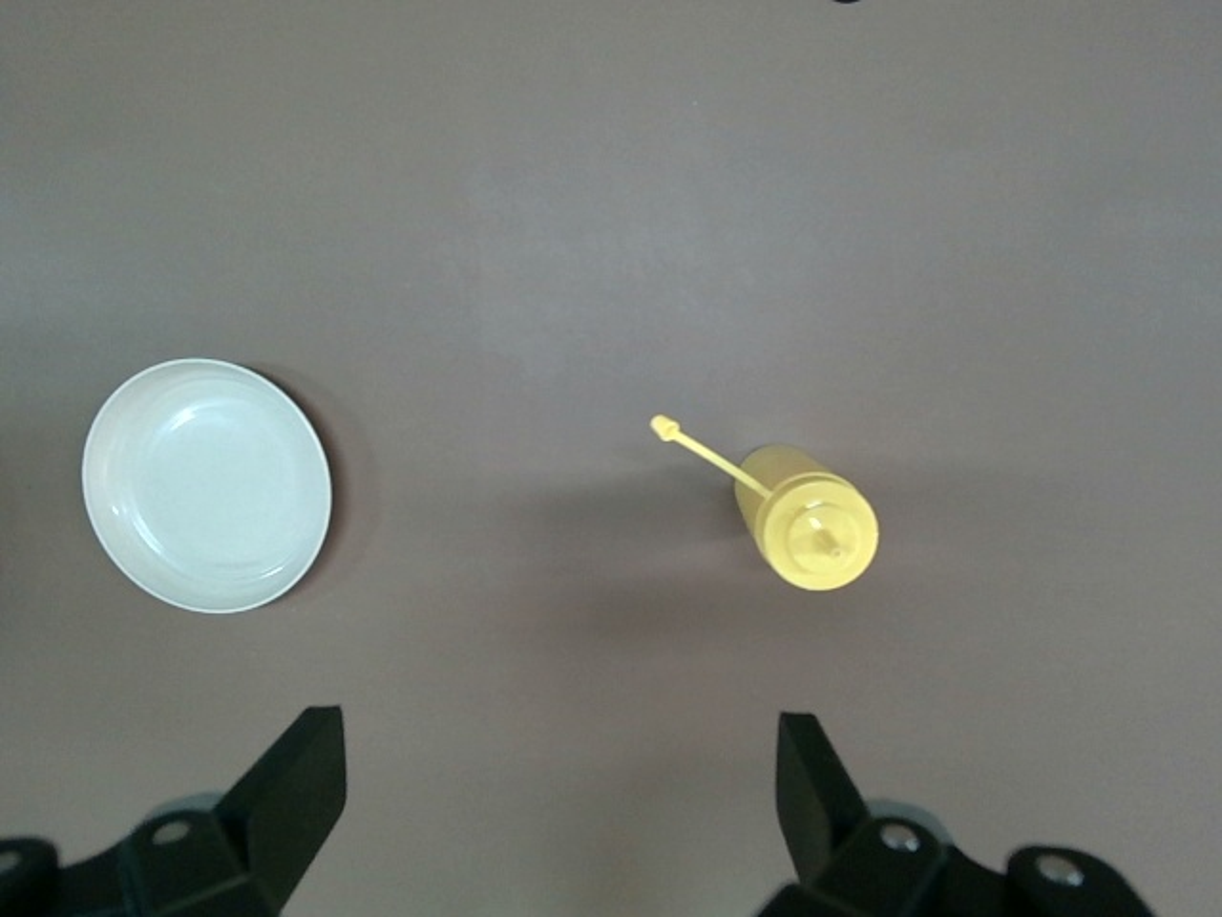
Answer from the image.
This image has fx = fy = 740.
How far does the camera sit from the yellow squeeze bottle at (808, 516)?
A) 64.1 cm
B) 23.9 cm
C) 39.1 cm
C)
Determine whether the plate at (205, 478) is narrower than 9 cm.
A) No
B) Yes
A)
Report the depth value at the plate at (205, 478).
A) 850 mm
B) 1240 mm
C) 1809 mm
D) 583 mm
D)
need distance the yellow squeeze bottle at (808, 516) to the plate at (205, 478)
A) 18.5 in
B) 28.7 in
A)
